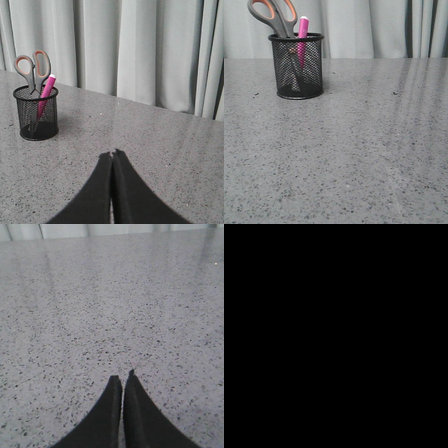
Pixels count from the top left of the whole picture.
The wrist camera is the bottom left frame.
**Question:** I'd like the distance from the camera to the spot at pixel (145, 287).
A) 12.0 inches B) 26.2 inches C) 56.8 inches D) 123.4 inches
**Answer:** A)

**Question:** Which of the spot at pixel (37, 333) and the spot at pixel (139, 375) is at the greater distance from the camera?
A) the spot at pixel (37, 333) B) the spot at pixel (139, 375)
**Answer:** A)

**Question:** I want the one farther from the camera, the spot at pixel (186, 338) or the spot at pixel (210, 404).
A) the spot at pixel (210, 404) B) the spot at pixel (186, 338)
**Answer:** B)

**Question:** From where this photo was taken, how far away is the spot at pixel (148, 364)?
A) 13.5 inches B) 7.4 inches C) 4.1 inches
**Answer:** B)

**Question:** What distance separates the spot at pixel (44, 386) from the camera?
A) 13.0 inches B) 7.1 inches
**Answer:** B)

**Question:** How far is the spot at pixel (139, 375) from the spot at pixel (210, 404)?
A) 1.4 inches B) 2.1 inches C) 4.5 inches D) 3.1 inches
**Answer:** B)

